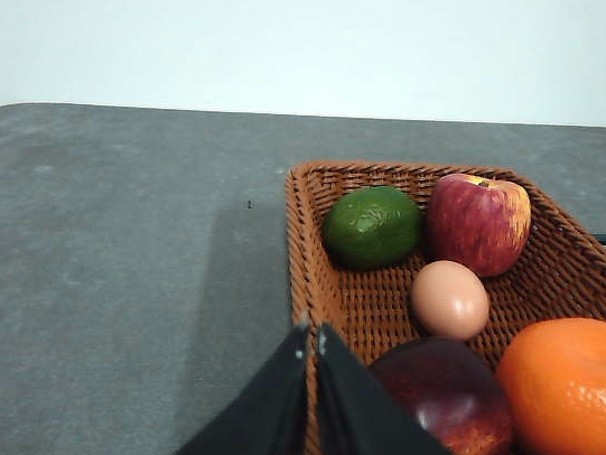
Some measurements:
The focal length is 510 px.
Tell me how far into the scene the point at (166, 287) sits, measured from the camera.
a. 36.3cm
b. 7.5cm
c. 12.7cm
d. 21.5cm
a.

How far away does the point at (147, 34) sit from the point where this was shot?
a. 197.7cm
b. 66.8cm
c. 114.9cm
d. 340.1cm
b.

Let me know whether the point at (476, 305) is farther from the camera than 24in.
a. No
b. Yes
a.

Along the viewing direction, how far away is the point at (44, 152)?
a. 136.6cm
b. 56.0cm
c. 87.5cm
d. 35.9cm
b.

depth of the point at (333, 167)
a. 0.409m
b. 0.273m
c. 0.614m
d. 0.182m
a.

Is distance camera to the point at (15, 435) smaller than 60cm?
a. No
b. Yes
b.

